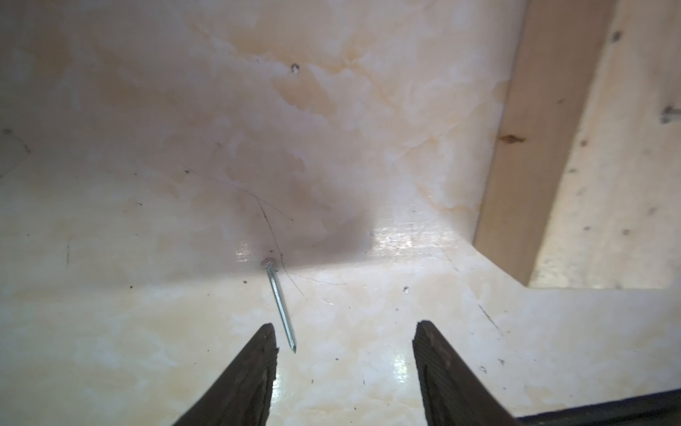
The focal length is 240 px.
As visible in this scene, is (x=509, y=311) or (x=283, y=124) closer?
(x=283, y=124)

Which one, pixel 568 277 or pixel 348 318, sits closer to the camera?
pixel 568 277

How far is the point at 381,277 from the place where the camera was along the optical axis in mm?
137

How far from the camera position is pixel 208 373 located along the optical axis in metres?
0.139

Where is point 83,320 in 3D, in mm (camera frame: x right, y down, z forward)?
(-133, 56, 122)

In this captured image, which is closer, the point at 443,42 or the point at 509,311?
the point at 443,42

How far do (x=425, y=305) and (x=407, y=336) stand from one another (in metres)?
0.023

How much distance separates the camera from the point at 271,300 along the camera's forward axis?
132 millimetres

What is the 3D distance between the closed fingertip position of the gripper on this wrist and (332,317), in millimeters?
46

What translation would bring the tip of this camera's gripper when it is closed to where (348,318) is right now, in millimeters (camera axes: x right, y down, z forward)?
(3, 13, 46)

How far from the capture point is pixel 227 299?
12.8 cm

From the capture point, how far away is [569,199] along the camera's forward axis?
93 millimetres

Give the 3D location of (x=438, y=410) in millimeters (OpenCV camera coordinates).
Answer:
(31, 63, 78)

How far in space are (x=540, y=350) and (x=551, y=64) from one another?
0.578ft

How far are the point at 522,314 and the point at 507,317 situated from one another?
0.035 feet

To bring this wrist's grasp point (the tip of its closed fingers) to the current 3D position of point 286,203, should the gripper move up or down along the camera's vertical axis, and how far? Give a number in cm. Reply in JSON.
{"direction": "up", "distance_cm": 5.1}

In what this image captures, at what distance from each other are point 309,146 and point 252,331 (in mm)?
103

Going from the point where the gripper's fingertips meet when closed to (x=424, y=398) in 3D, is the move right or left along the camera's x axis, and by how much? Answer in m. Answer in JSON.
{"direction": "right", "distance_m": 0.029}

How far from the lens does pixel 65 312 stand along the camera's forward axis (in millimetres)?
120

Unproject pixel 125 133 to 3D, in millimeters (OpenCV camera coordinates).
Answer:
(-94, -28, 102)

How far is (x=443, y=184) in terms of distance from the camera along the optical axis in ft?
0.415

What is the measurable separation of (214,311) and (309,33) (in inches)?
5.44

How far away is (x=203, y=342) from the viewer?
13.4 centimetres

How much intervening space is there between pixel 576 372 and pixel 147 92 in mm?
318

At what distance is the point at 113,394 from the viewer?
5.33 inches
